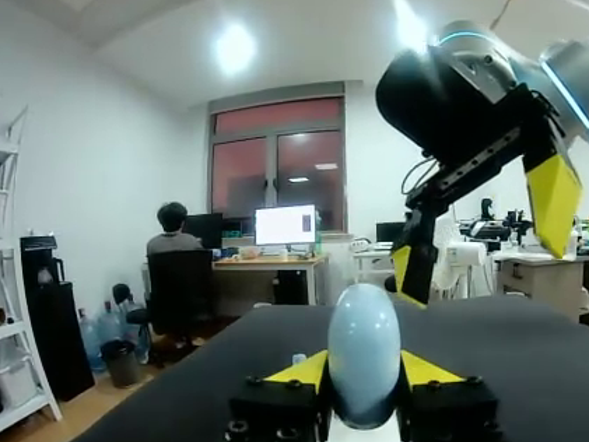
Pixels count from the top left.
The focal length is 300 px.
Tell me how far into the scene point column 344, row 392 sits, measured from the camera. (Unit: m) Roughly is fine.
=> Around 0.09m.
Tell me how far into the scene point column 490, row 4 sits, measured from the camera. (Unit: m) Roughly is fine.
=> Around 1.35m.
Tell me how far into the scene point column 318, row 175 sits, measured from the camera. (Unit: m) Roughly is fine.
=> Around 2.86m.
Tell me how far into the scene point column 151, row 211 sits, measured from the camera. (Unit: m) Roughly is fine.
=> Around 2.66m.
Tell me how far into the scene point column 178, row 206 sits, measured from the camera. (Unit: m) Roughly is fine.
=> Around 2.00m.
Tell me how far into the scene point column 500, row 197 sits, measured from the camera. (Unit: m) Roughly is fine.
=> Around 2.16m.
